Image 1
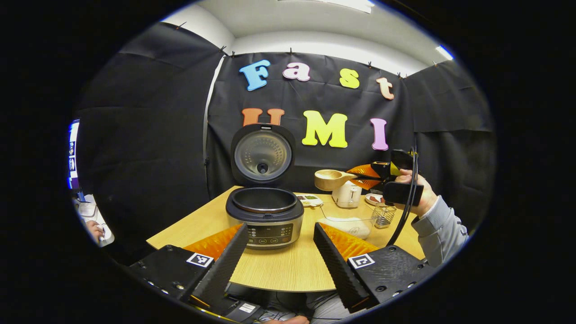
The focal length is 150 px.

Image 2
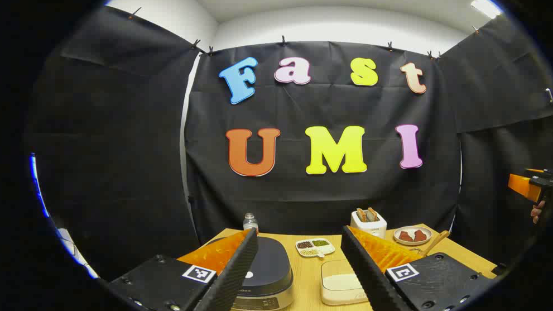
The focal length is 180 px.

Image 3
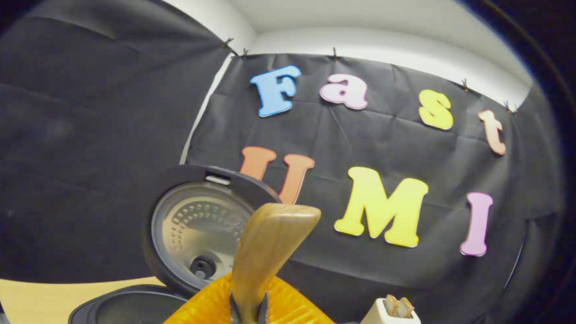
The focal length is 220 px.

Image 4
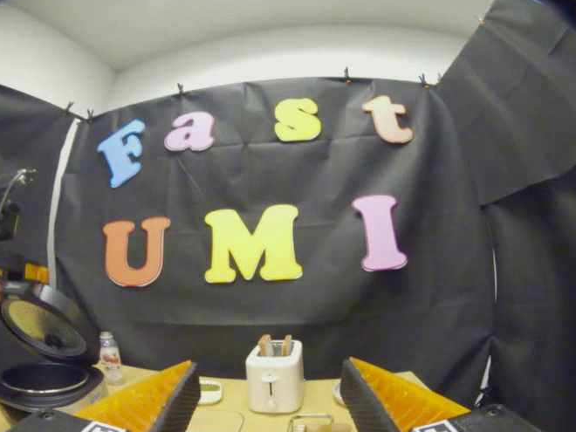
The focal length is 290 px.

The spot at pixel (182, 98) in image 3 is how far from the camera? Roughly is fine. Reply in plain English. Looking through the camera, the spot at pixel (182, 98) in image 3 is about 99 cm away.
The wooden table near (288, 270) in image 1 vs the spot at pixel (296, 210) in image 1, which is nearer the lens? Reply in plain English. In the comparison between the wooden table near (288, 270) in image 1 and the spot at pixel (296, 210) in image 1, the closer to the camera is the wooden table near (288, 270) in image 1.
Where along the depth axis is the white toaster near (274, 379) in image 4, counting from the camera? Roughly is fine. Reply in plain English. Along the camera's viewing axis, the white toaster near (274, 379) in image 4 is 51 cm out.
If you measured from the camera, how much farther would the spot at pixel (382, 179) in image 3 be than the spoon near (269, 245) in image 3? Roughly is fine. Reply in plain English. Taking the spoon near (269, 245) in image 3 as the reference, the spot at pixel (382, 179) in image 3 is farther away by 73 cm.
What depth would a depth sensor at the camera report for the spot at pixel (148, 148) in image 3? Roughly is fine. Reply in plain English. The spot at pixel (148, 148) in image 3 is at a depth of 87 cm.
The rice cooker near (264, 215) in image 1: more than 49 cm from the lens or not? no
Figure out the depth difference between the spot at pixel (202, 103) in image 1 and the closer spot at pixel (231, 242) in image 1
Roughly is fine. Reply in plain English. The front-to-back separation from the spot at pixel (231, 242) in image 1 back to the spot at pixel (202, 103) in image 1 is 72 cm.
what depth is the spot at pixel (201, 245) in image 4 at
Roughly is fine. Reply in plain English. Seen from the camera, the spot at pixel (201, 245) in image 4 lies at a depth of 100 cm.
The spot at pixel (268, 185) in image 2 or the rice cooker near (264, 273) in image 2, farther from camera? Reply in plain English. In terms of distance to the camera, between the spot at pixel (268, 185) in image 2 and the rice cooker near (264, 273) in image 2 the larger belongs to the spot at pixel (268, 185) in image 2.
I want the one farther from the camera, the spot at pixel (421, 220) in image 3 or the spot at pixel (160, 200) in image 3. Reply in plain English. Ranking the spot at pixel (421, 220) in image 3 and the spot at pixel (160, 200) in image 3 by depth, the farther comes out as the spot at pixel (421, 220) in image 3.
